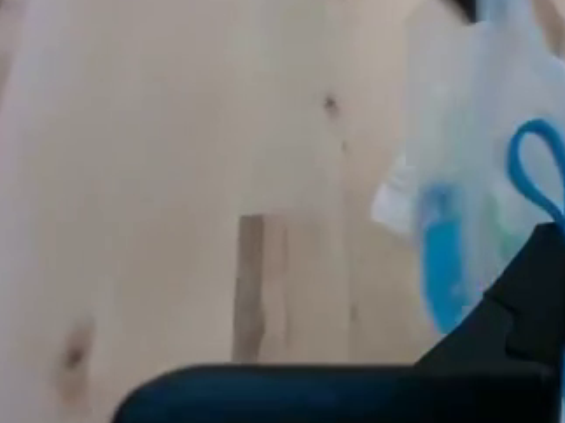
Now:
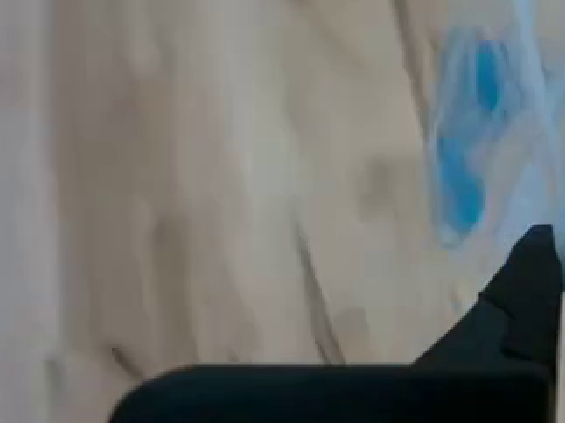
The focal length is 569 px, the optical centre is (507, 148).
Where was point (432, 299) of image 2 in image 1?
out of view
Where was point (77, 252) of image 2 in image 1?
out of view
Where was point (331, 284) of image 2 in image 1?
out of view
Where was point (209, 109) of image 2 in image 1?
out of view
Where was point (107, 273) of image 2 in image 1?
out of view
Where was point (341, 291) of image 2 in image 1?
out of view
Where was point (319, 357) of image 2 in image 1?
out of view
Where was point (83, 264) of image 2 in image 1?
out of view
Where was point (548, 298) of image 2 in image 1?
on the gripper
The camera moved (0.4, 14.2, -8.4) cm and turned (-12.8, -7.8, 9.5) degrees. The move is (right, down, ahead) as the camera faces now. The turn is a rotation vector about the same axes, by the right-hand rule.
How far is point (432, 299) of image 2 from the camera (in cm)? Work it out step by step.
Match in image 1: out of view, so can't triangulate
Estimated depth ~ 27.6 cm
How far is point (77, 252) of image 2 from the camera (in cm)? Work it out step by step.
Match in image 1: out of view, so can't triangulate
Estimated depth ~ 25.0 cm
